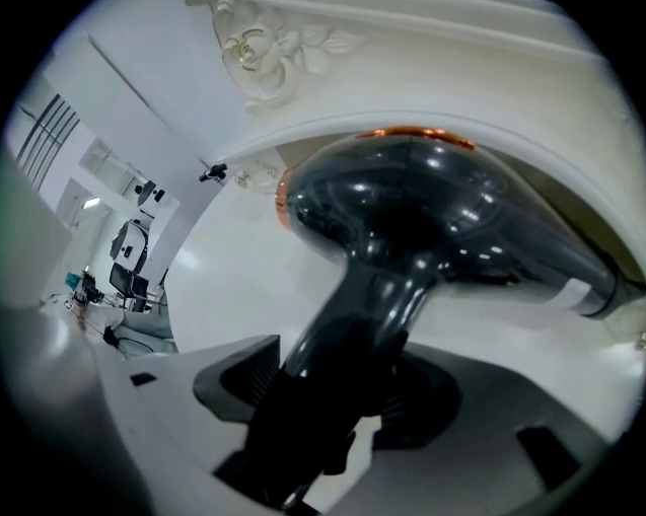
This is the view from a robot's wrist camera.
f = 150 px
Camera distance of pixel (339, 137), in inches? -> 4.0 in
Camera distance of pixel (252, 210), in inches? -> 9.3 in
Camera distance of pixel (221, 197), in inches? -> 12.8 in
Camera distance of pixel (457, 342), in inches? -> 3.2 in
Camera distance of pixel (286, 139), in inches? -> 4.3 in
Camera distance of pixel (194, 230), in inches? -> 12.5 in
